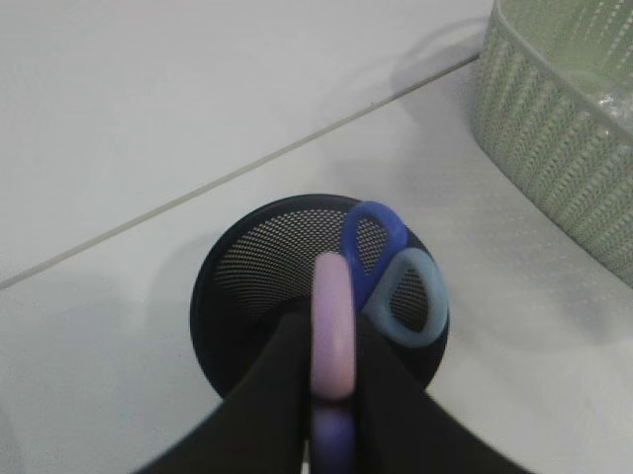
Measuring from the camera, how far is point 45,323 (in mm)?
251

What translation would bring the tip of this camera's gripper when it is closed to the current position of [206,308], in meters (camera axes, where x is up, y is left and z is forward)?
(0.003, 0.038, 0.037)

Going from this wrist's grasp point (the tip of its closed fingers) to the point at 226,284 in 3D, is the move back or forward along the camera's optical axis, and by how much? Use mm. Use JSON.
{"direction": "forward", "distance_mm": 56}

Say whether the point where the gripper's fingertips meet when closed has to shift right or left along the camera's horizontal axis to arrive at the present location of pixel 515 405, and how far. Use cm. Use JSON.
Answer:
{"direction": "right", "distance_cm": 9.4}

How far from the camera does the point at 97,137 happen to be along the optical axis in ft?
1.03

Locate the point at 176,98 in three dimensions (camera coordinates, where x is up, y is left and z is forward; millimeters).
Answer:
(84, 96, 335)

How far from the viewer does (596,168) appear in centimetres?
23.9

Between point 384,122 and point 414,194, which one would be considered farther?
point 384,122

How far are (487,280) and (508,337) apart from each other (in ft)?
0.11

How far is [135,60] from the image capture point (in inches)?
13.83

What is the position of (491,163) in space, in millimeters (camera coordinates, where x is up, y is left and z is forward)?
(37, -113, 319)

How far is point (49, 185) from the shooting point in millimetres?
293

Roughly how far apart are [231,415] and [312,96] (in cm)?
29.1

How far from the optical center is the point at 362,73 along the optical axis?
1.169ft

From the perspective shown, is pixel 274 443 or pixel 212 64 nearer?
pixel 274 443

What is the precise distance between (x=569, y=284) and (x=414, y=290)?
0.501 ft

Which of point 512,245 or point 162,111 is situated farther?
point 162,111

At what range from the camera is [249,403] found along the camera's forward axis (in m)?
0.08

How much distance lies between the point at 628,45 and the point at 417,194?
0.609 ft

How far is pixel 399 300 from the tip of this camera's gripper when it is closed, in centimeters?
5.9

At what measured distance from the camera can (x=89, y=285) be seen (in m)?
0.26

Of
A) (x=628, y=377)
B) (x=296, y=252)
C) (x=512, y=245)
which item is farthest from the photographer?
(x=512, y=245)

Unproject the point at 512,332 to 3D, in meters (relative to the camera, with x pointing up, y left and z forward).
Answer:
(-0.059, -0.103, 0.259)

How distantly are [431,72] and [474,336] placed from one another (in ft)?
0.65

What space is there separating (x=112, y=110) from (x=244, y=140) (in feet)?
0.30

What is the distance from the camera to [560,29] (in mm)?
332

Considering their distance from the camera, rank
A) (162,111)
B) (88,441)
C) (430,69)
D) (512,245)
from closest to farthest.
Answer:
(88,441), (512,245), (162,111), (430,69)
